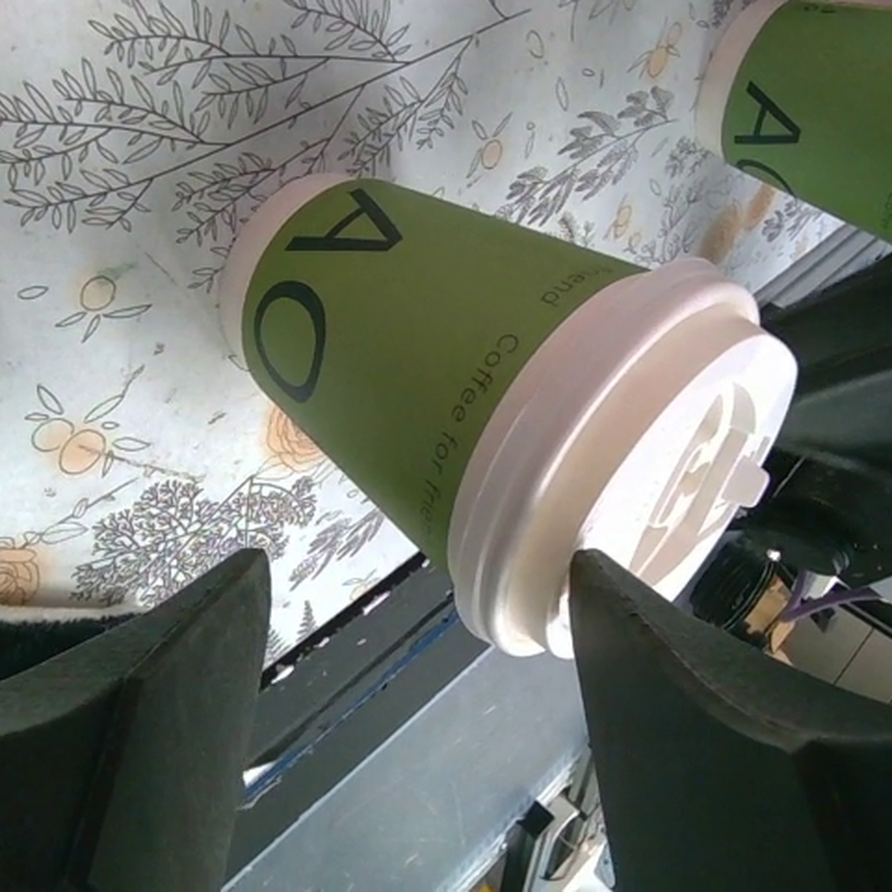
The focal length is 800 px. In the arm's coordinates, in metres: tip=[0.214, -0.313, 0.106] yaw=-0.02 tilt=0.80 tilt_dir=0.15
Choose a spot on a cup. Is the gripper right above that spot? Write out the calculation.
Cup: pixel (536, 389)
Where the gripper would land: (421, 555)
Error right in the image ≈ 0.021 m
Error up in the image ≈ 0.031 m
Image right, in the arm's axes = (cos(yaw), sin(yaw)) = (cos(-0.02), sin(-0.02)) = (1.000, -0.020)
Image up, in the arm's axes = (-sin(yaw), cos(yaw)) = (0.020, 1.000)
Move = error right × image right + error up × image up = 0.021 × (1.000, -0.020) + 0.031 × (0.020, 1.000) = (0.022, 0.031) m
Goal = tip + move = (0.214, -0.313) + (0.022, 0.031) = (0.236, -0.282) m
Distance to move = √(0.022² + 0.031²) = 0.038 m
Lined up (within 0.02 m)? 0.038 ≥ 0.02, so no
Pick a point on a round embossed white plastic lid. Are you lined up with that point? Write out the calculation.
Round embossed white plastic lid: pixel (640, 413)
Where the gripper would land: (421, 555)
Error right in the image ≈ 0.029 m
Error up in the image ≈ 0.031 m
Image right, in the arm's axes = (cos(yaw), sin(yaw)) = (cos(-0.02), sin(-0.02)) = (1.000, -0.020)
Image up, in the arm's axes = (-sin(yaw), cos(yaw)) = (0.020, 1.000)
Move = error right × image right + error up × image up = 0.029 × (1.000, -0.020) + 0.031 × (0.020, 1.000) = (0.030, 0.030) m
Goal = tip + move = (0.214, -0.313) + (0.030, 0.030) = (0.244, -0.283) m
Distance to move = √(0.030² + 0.030²) = 0.042 m
Lined up (within 0.02 m)? 0.042 ≥ 0.02, so no
